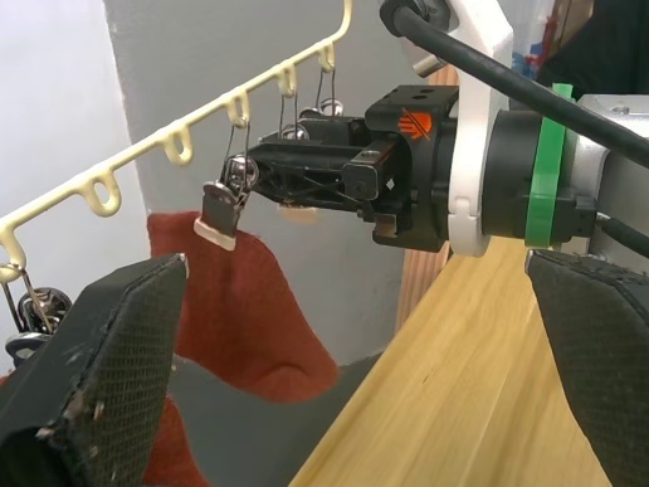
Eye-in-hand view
the red sock located at (x=252, y=315)/pixel (x=513, y=116) closer to camera = pixel (x=513, y=116)
Euclidean distance pixel (x=507, y=113) to the red sock located at (x=252, y=315) (millimetres) = 141
pixel (x=512, y=476) camera distance (millimetres) = 343
pixel (x=507, y=113) distance from viewpoint (millimetres) = 174
pixel (x=101, y=166) distance to camera (millimetres) = 142
pixel (x=513, y=116)–pixel (x=638, y=107) distance (millimetres) = 38
d(pixel (x=101, y=166), pixel (x=497, y=178)) (millimetres) = 125
pixel (x=638, y=107) distance to camera (millimetres) = 160
